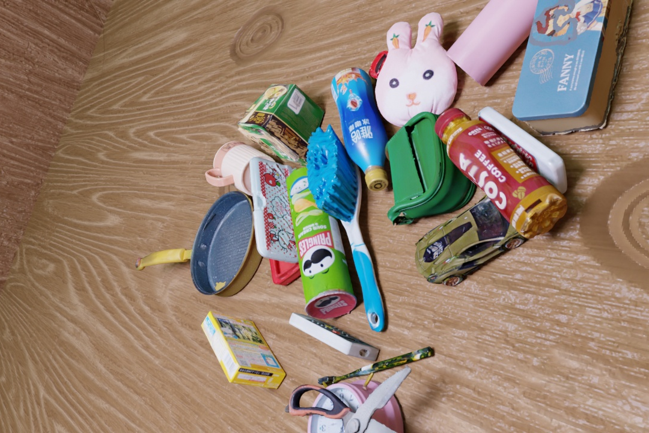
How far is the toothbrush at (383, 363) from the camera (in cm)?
69.7
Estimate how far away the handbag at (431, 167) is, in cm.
71.3
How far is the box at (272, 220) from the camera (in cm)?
89.3
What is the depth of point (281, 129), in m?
0.903
